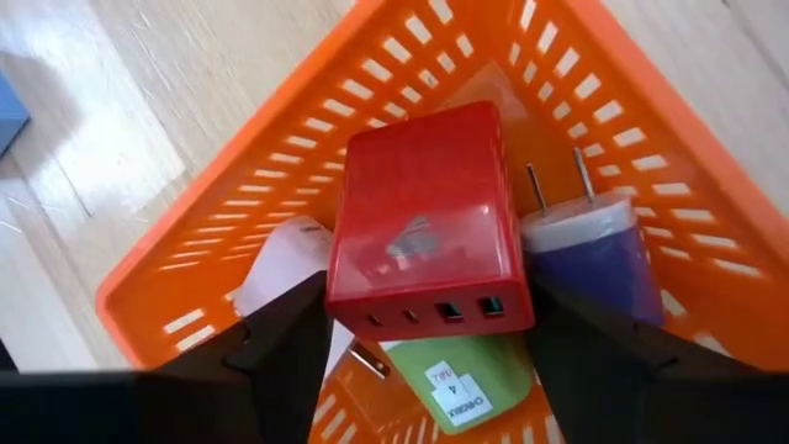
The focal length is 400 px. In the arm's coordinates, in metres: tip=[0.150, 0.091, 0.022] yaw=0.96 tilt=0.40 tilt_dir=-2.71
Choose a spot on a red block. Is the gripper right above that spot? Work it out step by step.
Red block: at (425, 264)
Spot straight below the gripper: (432, 288)
Error right in the image ≈ 0.005 m
Error up in the image ≈ 0.013 m
Image right, in the arm's axes = (cos(yaw), sin(yaw)) = (cos(0.96), sin(0.96)) = (0.574, 0.819)
Image up, in the arm's axes = (-sin(yaw), cos(yaw)) = (-0.819, 0.574)
Move = error right * image right + error up * image up = 0.005 * (0.574, 0.819) + 0.013 * (-0.819, 0.574) = (-0.008, 0.012) m
New position = tip + move = (0.150, 0.091) + (-0.008, 0.012) = (0.142, 0.103) m
Distance to move = sqrt((-0.008)^2 + 0.012^2) = 0.014 m
Lined up (within 0.02 m)? 0.014 < 0.02, so yes
